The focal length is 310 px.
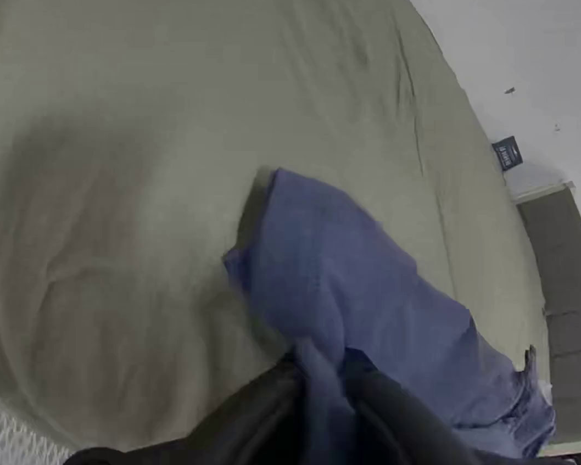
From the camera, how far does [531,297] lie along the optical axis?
2.550 feet

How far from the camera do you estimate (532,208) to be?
46.28 inches

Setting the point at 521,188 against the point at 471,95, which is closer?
the point at 471,95

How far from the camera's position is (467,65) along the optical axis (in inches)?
36.46

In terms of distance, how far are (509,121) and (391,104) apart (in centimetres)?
117.8

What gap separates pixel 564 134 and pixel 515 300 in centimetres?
101.6

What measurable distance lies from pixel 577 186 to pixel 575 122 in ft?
1.397

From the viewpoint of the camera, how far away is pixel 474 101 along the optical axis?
3.398 ft

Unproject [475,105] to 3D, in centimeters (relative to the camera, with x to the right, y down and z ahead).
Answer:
(74.4, -52.3, 104.4)

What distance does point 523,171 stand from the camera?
1.202m

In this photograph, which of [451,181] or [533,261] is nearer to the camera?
[451,181]

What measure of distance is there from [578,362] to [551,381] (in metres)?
0.123

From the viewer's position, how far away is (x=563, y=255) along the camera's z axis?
0.954 m

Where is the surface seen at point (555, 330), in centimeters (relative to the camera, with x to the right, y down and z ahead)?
(95.5, 37.8, 82.3)

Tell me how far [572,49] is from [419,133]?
3.701ft

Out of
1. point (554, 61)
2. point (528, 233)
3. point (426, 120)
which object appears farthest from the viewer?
point (528, 233)

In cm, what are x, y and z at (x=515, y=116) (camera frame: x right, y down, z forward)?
(93.3, -48.9, 101.2)

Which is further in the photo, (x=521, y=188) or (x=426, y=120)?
(x=521, y=188)

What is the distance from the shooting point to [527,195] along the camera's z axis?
1248 millimetres

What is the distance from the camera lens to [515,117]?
1.015 meters

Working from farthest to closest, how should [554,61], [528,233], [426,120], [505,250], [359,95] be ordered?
1. [528,233]
2. [554,61]
3. [505,250]
4. [426,120]
5. [359,95]

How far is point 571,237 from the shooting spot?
3.160 feet

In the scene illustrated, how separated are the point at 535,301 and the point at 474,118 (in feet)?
2.234
